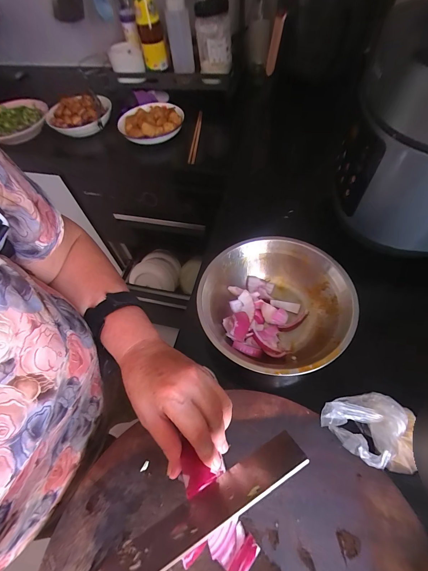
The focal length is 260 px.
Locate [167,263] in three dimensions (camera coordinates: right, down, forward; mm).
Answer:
(-217, -97, 1238)

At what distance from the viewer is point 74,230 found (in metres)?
0.36

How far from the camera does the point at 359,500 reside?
243 mm

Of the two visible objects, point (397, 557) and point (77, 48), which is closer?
point (397, 557)

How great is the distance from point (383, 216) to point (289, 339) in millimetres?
266

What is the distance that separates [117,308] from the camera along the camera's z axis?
0.992 feet

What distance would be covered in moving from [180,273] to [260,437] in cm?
101.8

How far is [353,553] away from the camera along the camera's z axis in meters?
0.22

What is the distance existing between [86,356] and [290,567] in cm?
27.1

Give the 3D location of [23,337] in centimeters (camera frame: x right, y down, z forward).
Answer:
(-14.0, 3.9, 19.1)

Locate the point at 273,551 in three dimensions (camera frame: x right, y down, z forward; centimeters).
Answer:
(5.5, 24.7, 22.6)

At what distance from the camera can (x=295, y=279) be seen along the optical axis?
16.22 inches

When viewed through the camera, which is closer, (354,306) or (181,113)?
(354,306)

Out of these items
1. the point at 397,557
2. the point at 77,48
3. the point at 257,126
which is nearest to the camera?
the point at 397,557

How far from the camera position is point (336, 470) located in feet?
0.85

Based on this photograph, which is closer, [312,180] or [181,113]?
[181,113]

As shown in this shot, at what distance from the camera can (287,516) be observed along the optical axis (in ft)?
0.79

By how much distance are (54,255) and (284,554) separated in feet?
1.28

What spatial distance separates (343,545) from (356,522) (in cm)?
2.3

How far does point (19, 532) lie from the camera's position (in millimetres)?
227

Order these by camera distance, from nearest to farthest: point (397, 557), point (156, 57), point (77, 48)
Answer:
point (397, 557) < point (156, 57) < point (77, 48)

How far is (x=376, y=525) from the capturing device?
232mm

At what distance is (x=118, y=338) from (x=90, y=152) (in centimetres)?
82.8
